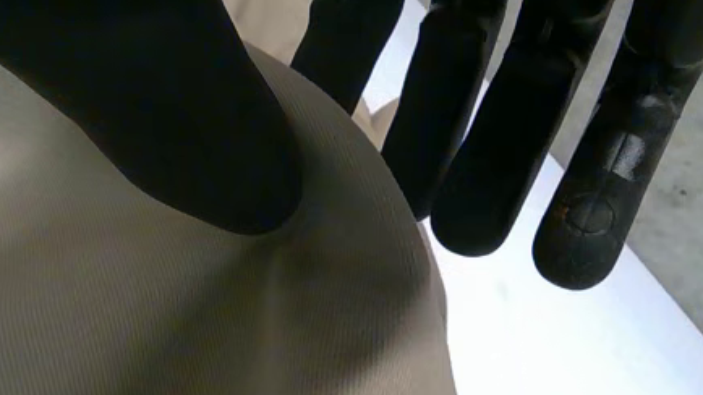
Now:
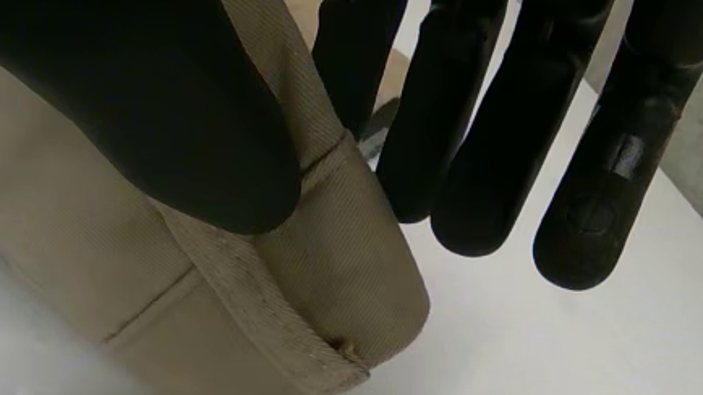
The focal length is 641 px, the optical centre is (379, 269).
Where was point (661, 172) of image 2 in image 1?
hidden
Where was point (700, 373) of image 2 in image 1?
[616, 352]
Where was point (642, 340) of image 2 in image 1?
[567, 325]
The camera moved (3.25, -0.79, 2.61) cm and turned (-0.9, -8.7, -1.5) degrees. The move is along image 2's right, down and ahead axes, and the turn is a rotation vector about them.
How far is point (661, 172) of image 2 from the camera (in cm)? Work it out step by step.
Same point in image 1: hidden, so can't triangulate
Depth ≈ 63.6 cm
